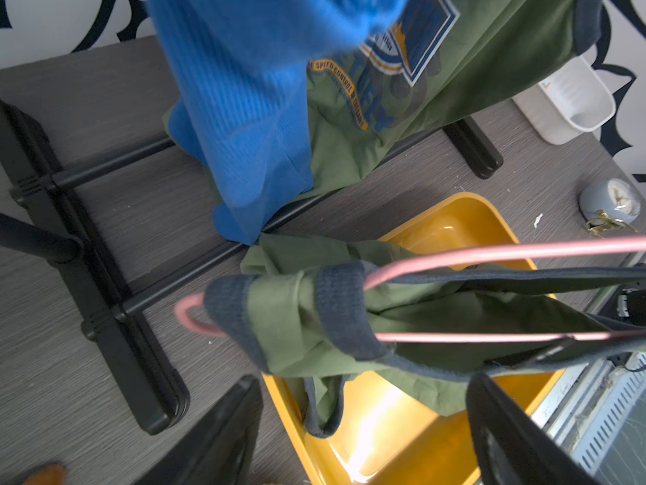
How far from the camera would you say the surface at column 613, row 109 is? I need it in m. 0.472
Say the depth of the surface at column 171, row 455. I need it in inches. 2.9
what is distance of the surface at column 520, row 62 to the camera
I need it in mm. 224
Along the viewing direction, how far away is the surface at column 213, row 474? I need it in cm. 7.7
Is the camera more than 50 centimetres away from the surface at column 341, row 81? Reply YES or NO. NO
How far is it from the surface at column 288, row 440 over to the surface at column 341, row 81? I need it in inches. 15.3
